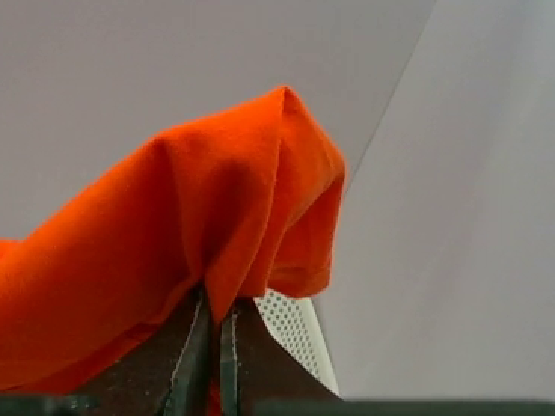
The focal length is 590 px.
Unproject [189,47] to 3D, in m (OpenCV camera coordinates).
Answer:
(-0.103, -0.186, 0.689)

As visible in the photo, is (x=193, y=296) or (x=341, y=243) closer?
(x=193, y=296)

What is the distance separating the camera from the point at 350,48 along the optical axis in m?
0.714

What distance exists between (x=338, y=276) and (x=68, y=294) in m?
0.676

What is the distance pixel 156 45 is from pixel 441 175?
351mm

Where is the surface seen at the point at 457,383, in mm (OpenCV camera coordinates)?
(154, 151, 508)

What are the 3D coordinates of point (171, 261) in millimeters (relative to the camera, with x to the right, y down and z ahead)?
(-24, 12, 133)

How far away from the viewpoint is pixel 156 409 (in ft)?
0.232

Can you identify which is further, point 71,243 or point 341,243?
point 341,243

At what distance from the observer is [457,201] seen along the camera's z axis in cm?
56.7

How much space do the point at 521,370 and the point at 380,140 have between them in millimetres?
374

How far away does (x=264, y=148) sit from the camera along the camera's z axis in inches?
4.64

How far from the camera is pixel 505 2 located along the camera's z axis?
1.843 ft

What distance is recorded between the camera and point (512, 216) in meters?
0.492

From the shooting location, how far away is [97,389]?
0.080 metres

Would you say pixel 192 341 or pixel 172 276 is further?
pixel 172 276

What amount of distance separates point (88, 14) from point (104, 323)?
599 mm

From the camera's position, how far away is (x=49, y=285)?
127mm

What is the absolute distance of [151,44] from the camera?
0.682 meters

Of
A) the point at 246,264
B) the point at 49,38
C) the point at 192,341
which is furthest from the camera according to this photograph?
the point at 49,38

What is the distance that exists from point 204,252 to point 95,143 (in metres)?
0.655

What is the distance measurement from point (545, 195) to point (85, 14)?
505 mm

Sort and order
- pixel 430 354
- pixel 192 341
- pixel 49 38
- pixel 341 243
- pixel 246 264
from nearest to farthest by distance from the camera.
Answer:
pixel 192 341 → pixel 246 264 → pixel 430 354 → pixel 49 38 → pixel 341 243
